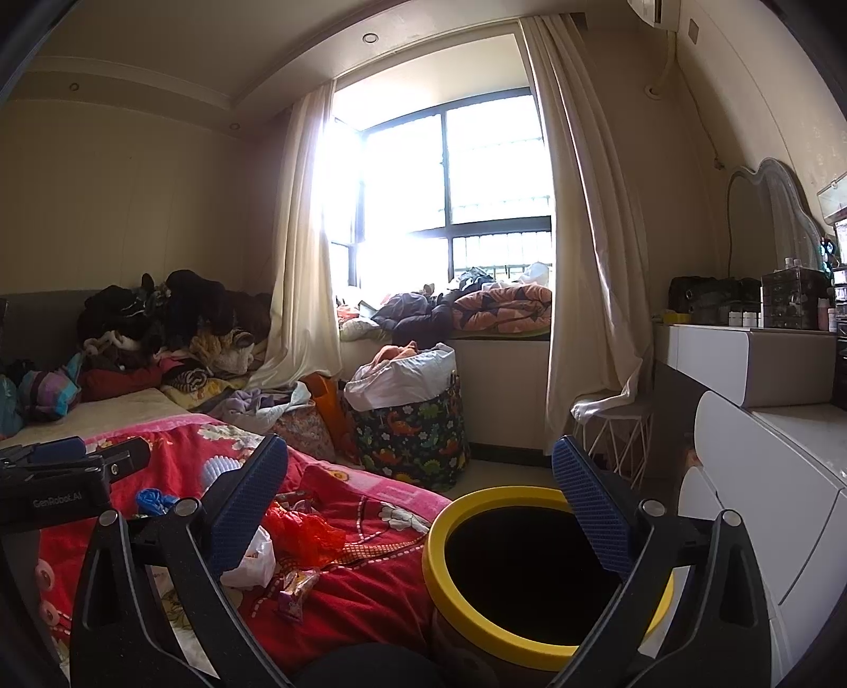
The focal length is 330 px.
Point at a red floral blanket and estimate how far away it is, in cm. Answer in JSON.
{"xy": [369, 596], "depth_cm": 25.7}
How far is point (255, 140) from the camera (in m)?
2.38
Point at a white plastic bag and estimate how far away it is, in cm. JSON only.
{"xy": [419, 378], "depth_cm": 129.1}
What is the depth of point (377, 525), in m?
0.38
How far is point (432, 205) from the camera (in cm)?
240.9
